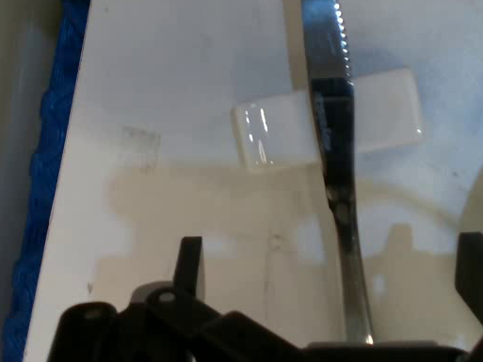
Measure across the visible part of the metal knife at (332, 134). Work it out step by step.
Real span ≈ 1.4 cm
Edge pixels: (318, 136), (354, 133)
Span in the image = sqrt((354 - 318)^2 + (136 - 133)^2) = 36 px
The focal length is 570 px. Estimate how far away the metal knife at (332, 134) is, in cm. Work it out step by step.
Depth = focal length * real span / span in the image = 570 * 1.4 / 36 = 22.2 cm
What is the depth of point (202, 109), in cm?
25.9
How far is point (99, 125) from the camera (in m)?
0.269
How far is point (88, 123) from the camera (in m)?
0.270
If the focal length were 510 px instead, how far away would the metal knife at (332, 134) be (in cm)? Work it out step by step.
Depth = focal length * real span / span in the image = 510 * 1.4 / 36 = 19.8 cm
